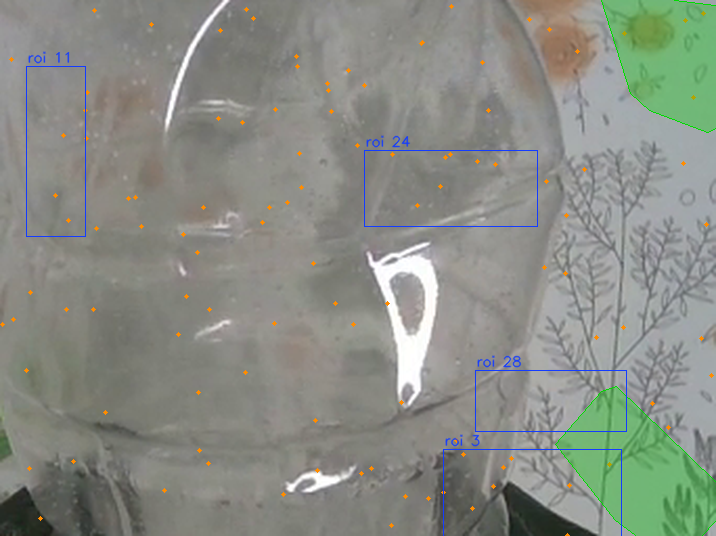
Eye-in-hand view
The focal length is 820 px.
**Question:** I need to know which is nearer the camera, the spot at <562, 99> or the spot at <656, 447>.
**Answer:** The spot at <656, 447>

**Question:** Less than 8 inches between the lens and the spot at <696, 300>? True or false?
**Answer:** False

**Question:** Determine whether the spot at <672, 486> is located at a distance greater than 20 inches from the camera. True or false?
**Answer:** False

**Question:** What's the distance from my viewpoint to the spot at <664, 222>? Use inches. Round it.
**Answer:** 14 inches

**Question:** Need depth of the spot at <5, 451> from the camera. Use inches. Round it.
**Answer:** 14 inches

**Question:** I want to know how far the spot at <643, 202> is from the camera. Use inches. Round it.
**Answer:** 14 inches

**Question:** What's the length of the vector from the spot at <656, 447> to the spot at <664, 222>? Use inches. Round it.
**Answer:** 4 inches

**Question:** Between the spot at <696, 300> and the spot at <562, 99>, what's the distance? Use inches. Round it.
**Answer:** 4 inches

